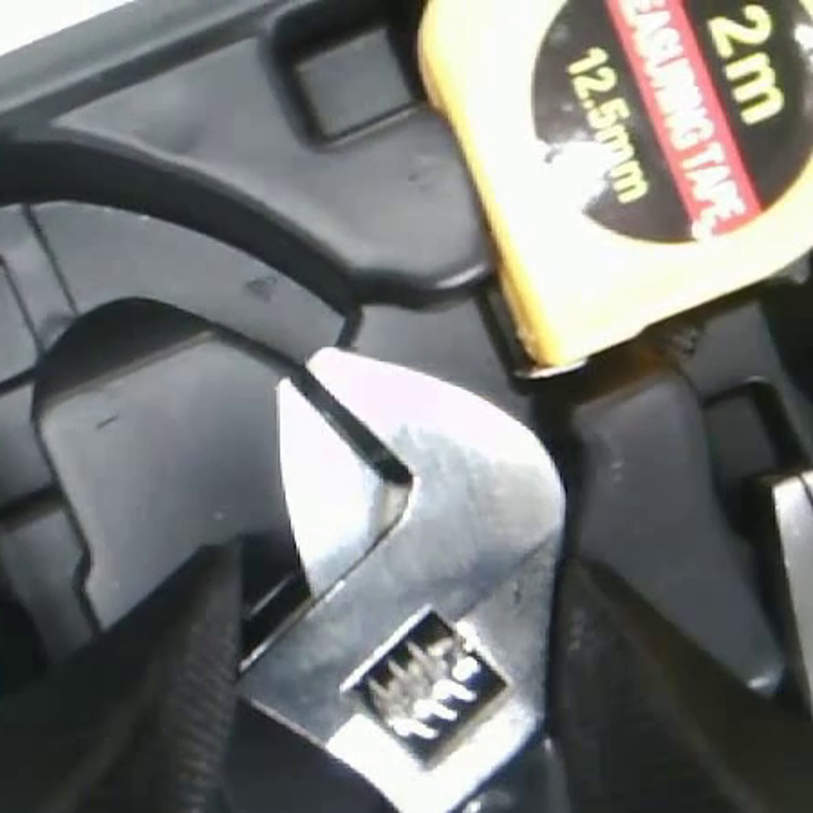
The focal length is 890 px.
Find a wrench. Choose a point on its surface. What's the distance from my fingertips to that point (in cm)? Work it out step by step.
Where the fingertips would meet: at (389, 644), depth ≈ 12.0 cm
Wrench: at (409, 669), depth ≈ 12.3 cm
Forward = object depth − fingertip depth = 12.3 − 12.0 = 0.3 cm
Right of the fingertips ≈ 0.3 cm
Down from the fingertips ≈ 0.4 cm
Total distance = √(forward² + right² + down²) = √(0.3² + 0.3² + 0.4²) = 0.6 cm
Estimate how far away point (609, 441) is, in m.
0.12
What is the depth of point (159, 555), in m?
0.12
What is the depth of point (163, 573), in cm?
12.3
